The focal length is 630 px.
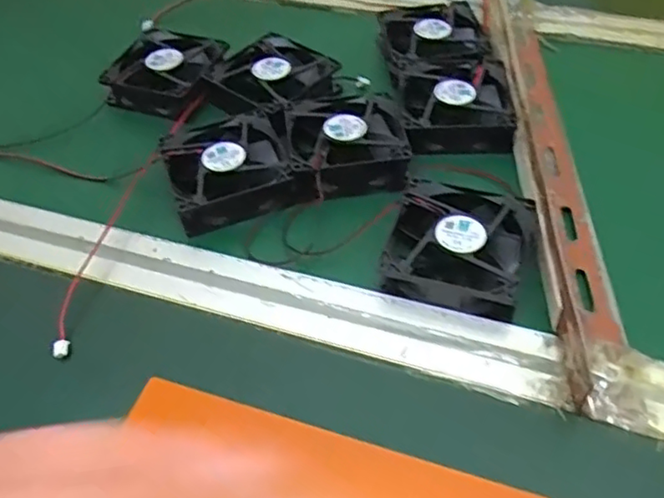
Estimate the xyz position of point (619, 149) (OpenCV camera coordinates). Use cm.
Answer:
(25.1, -8.7, 55.2)

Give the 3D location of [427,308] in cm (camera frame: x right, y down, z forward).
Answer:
(5.6, 3.5, 36.9)

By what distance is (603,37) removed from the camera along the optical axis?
0.533 metres

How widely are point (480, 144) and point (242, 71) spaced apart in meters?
0.199

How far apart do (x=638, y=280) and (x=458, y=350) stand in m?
0.279

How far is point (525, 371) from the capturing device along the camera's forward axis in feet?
1.097

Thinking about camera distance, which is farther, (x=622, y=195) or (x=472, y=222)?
(x=622, y=195)

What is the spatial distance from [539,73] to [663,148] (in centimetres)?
13.8

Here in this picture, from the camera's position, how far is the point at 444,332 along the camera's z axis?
1.173 feet

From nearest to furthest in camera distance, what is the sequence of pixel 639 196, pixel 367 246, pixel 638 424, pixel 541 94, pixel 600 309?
pixel 638 424 → pixel 600 309 → pixel 367 246 → pixel 541 94 → pixel 639 196

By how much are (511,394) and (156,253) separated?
0.229 metres

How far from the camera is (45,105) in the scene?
1020 millimetres

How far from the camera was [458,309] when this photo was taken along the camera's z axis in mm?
365

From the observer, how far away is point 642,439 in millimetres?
310

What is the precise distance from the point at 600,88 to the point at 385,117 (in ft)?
0.709

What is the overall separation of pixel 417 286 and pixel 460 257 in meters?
0.030

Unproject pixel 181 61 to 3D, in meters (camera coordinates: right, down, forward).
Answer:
(-0.122, -0.152, 0.513)

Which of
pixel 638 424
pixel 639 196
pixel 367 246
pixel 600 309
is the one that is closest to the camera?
pixel 638 424

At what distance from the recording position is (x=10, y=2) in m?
0.812

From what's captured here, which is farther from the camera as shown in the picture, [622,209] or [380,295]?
[622,209]

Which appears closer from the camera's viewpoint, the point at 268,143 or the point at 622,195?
the point at 268,143

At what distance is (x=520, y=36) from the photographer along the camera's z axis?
1.737ft

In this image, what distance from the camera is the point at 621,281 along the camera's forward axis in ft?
1.791
